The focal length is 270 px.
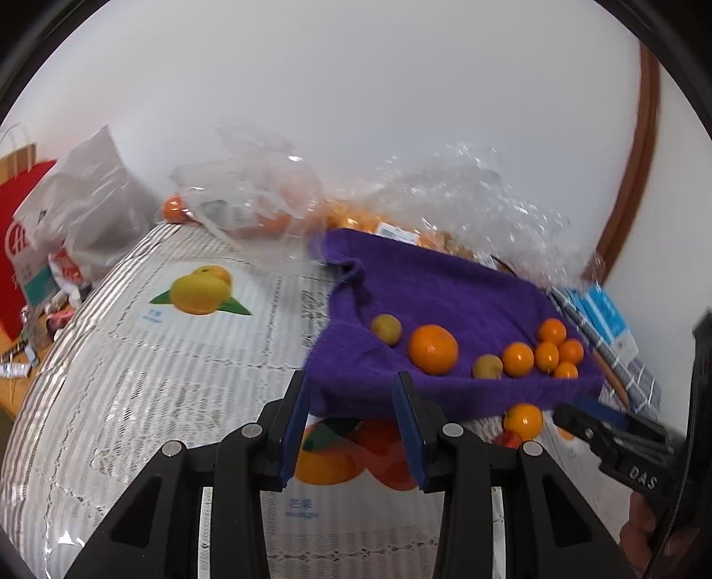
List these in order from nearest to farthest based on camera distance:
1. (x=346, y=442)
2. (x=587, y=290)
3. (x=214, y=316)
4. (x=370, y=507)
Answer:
(x=370, y=507)
(x=346, y=442)
(x=214, y=316)
(x=587, y=290)

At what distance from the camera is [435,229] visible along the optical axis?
1.319ft

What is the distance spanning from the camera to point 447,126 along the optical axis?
366 mm

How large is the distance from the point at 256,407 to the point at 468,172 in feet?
1.55

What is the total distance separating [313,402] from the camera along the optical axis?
150 mm

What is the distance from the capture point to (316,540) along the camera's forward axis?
9.9cm

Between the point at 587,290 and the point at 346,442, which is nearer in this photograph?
the point at 346,442

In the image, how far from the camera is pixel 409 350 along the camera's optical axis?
0.20 metres

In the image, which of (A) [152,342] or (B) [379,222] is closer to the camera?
(A) [152,342]

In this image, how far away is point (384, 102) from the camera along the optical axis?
1.108 feet

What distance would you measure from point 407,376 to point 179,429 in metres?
0.13

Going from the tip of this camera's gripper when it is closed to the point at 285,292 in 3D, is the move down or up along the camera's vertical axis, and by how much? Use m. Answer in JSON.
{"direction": "up", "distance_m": 0.050}

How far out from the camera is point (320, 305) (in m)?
0.25

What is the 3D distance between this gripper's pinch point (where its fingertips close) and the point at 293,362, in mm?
69

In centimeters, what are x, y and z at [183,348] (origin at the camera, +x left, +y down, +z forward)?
(11.7, 2.7, 16.4)

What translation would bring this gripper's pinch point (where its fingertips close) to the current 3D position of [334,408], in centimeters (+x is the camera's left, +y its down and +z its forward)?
(1.0, 2.3, 2.2)

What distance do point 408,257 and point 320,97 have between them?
0.937ft

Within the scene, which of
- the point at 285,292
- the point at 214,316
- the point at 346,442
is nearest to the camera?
the point at 346,442

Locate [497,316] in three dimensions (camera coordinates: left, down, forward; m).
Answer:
(-0.187, 0.009, 0.317)

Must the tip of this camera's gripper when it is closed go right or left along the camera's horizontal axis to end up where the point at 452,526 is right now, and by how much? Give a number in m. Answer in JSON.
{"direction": "right", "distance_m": 0.022}

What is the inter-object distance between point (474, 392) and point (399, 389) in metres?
0.09

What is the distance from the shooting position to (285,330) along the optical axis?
0.21m

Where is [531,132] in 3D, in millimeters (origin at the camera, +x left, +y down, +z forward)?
(-352, -347, 363)

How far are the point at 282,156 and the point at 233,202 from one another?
5.9 centimetres

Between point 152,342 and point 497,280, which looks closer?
point 152,342

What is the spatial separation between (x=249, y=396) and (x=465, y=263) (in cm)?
31.1

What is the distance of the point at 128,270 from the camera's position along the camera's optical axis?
7.95 inches
